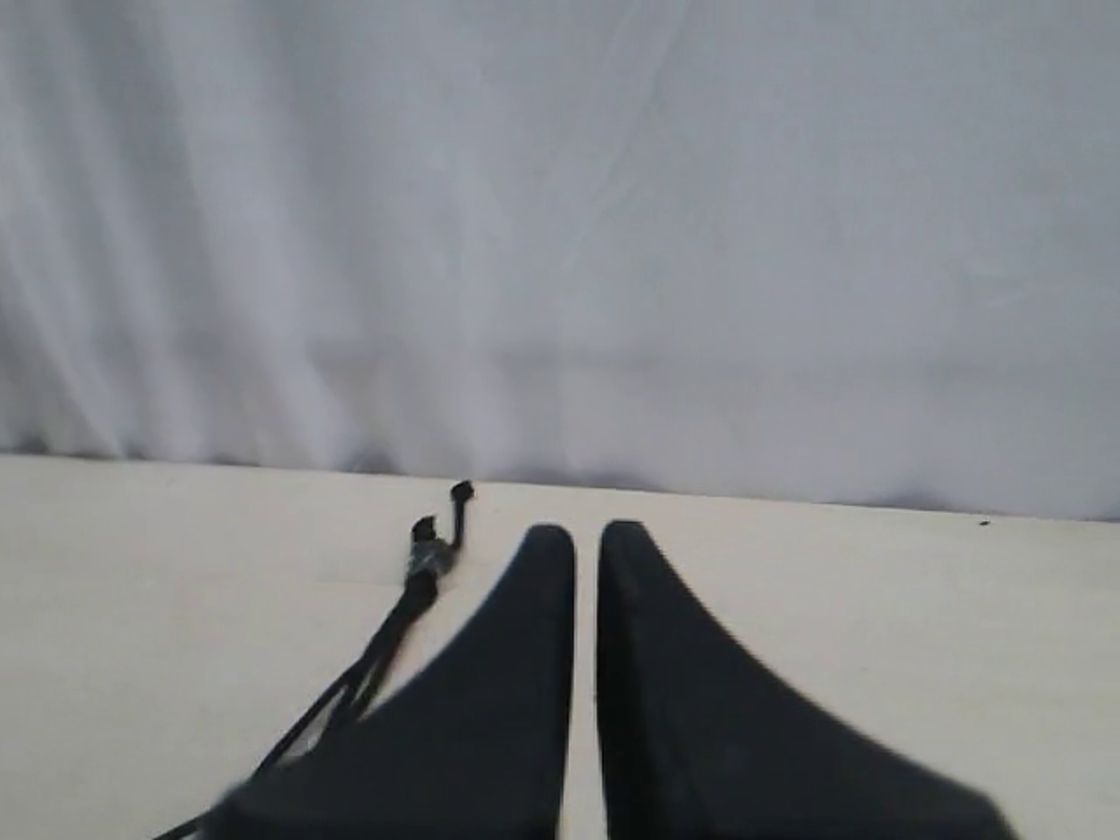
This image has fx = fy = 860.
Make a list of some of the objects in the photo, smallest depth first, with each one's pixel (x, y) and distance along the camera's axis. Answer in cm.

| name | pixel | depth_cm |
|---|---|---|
| white curtain | [851, 251] | 57.3 |
| black cable | [431, 557] | 59.8 |

